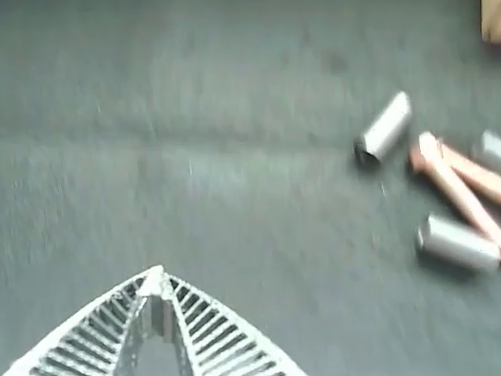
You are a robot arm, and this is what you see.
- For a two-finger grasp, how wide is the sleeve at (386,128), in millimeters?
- About 18 mm, judging by the image.
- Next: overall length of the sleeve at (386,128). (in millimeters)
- It's about 45 mm long.
